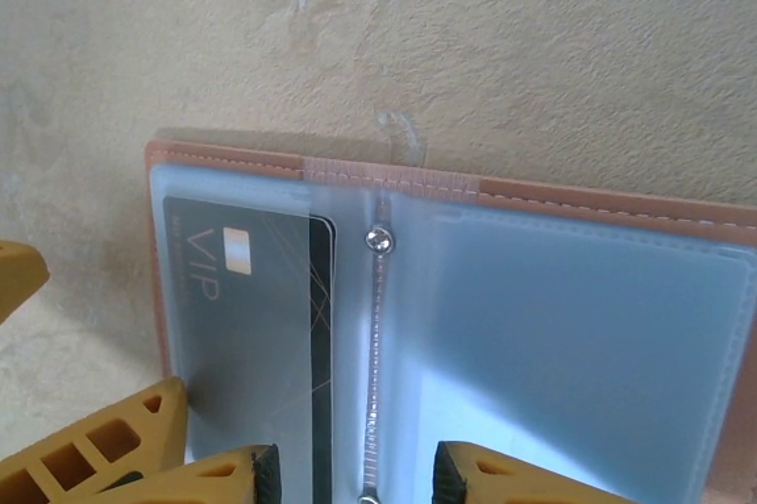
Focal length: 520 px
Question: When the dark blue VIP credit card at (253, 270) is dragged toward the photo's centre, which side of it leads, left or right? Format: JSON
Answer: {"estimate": "right"}

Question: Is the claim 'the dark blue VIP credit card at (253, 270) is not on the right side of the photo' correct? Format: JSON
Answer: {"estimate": "yes"}

